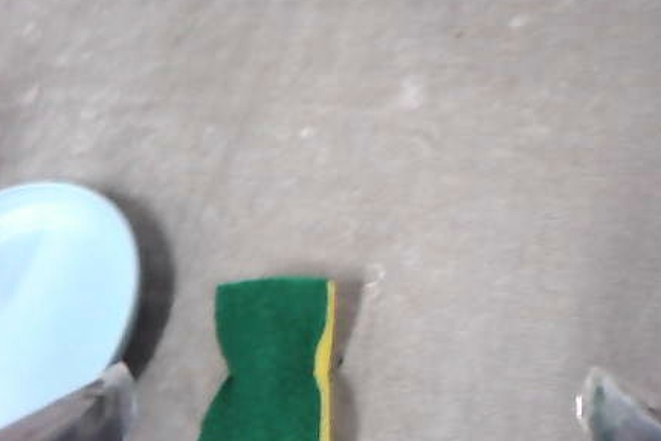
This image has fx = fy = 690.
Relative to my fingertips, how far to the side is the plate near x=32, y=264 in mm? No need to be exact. Left by 222 millimetres.
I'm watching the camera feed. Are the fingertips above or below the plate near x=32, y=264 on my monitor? Below.
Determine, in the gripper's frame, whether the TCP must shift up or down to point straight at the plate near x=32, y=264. Down.
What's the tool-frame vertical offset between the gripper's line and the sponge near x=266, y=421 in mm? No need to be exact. Down by 130 millimetres.
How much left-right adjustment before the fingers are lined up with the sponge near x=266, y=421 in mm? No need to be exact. Left by 47 millimetres.
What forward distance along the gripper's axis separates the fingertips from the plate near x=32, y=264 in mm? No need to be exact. Around 320 millimetres.
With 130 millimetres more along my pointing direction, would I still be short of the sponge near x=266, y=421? Yes.
